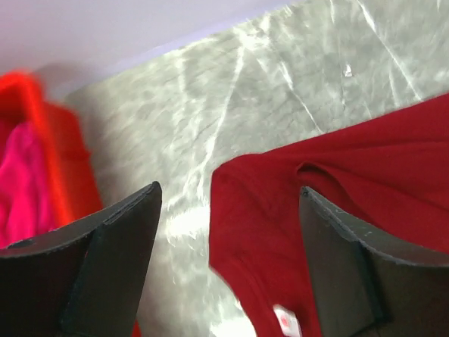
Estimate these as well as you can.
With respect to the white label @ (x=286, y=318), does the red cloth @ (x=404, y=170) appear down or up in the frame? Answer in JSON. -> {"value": "up"}
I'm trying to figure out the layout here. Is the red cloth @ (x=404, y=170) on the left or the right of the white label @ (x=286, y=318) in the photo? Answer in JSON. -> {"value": "right"}
